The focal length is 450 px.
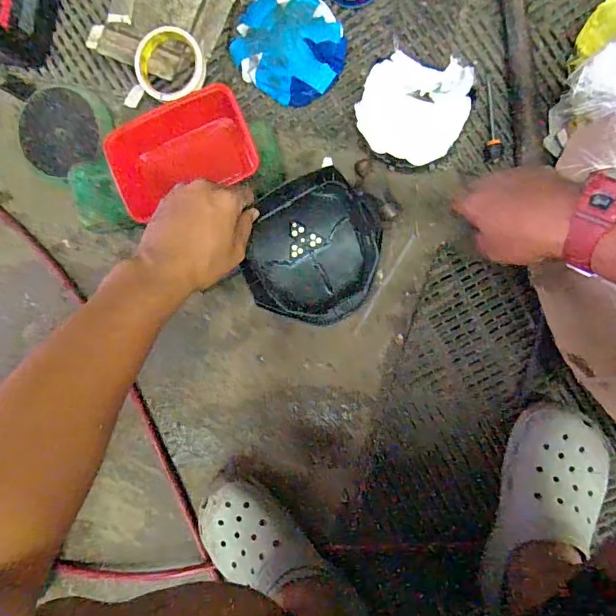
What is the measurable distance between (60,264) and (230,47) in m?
0.397

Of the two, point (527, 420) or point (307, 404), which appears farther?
point (307, 404)

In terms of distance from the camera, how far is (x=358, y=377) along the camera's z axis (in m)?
0.638

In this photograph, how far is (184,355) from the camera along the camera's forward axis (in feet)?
2.168

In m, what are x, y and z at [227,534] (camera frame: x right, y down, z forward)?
(-0.107, 0.302, 0.602)

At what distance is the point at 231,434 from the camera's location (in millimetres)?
661

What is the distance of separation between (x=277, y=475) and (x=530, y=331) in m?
0.393

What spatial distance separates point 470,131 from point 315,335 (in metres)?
0.342

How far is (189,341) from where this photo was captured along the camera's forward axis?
2.163ft

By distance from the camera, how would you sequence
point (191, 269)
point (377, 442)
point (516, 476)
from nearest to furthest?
point (191, 269) → point (516, 476) → point (377, 442)

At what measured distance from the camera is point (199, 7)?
617mm

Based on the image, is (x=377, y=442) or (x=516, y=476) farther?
(x=377, y=442)

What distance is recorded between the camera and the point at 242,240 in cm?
44.6

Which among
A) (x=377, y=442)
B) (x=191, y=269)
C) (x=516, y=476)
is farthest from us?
(x=377, y=442)

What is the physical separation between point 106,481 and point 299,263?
45.0 centimetres

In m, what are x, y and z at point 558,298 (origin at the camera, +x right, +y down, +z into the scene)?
(0.279, -0.010, 0.504)

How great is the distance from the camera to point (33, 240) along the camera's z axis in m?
0.669

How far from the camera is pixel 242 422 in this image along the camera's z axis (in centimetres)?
66.0

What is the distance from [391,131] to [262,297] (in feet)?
0.838

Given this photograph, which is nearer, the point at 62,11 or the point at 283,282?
the point at 283,282

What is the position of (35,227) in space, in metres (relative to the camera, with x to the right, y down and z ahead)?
(-0.410, -0.121, 0.680)

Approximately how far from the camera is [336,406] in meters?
0.642

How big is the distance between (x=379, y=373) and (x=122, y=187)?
1.353 ft
